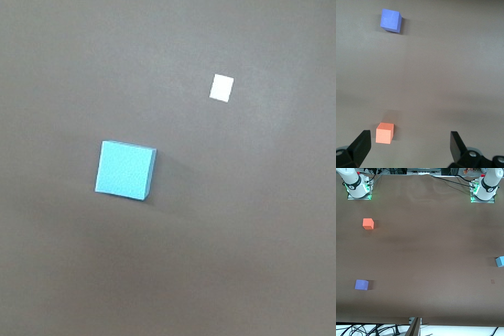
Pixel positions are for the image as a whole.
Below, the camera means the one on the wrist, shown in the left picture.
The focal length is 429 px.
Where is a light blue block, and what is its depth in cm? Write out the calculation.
Pixel: (124, 171)
Opposite edges: (98, 165), (152, 175)
Size in the image = sqrt((152 - 98)**2 + (175 - 165)**2) = 55 px
Real size ~ 6.4 cm
Depth = focal length * real size / size in the image = 429 * 6.4 / 55 = 49.9 cm
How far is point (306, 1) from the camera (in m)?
0.520
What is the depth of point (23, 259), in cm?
57.7
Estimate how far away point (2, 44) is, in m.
0.534
